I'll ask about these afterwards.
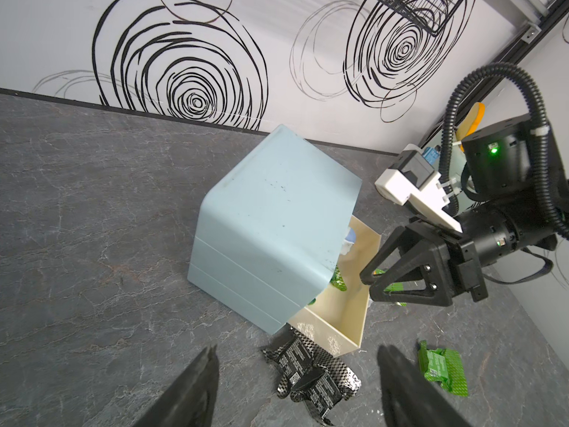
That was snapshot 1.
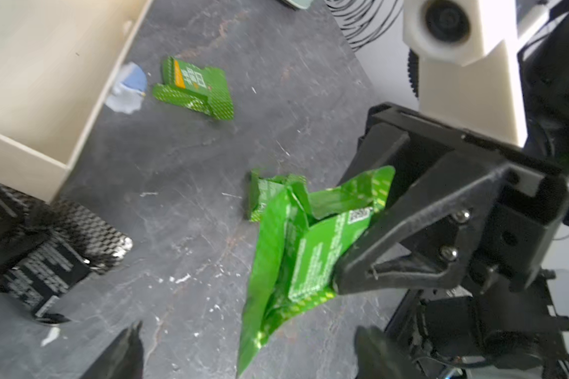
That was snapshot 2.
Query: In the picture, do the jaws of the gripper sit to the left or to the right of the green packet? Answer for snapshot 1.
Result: left
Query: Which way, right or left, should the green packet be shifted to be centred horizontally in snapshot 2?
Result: right
